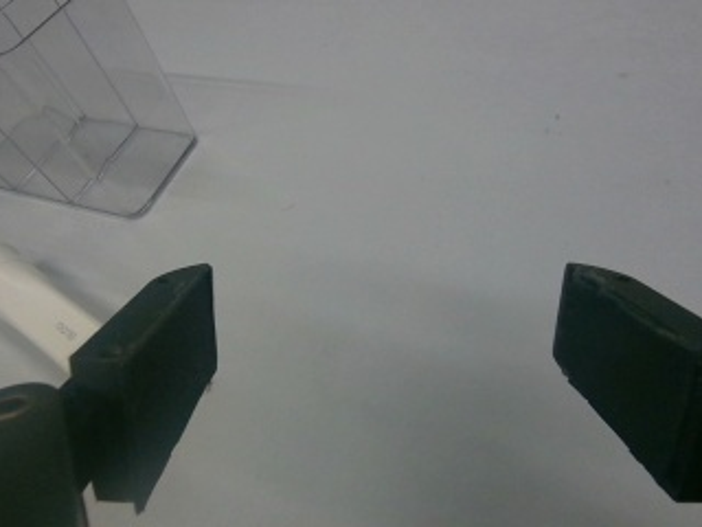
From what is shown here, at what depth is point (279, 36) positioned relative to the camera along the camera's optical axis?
29.4 cm

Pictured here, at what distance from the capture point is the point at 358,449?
0.151 m

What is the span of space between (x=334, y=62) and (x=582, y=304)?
8.75 inches

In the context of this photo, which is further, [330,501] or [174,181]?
[174,181]

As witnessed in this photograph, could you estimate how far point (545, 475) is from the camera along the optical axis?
5.47 inches

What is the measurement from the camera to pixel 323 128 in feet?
0.782

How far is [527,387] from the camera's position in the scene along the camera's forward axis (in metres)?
0.154

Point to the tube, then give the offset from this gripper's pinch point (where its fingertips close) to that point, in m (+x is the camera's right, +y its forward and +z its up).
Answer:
(14, 297), offset (-0.135, 0.066, -0.007)

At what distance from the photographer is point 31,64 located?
15.7cm

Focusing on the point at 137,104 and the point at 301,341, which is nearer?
the point at 301,341

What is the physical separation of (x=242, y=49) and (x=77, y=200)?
13.9 cm

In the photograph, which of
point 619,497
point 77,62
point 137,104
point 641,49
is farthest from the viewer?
point 641,49

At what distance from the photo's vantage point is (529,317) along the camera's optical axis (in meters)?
0.167

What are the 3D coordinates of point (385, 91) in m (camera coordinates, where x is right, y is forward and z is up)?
(0.017, 0.247, 0.089)

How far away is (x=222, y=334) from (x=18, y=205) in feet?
0.493

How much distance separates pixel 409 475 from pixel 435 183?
0.389 feet

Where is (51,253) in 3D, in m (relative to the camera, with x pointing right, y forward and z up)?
(-0.141, 0.220, 0.005)

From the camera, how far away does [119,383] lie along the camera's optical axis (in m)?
0.063
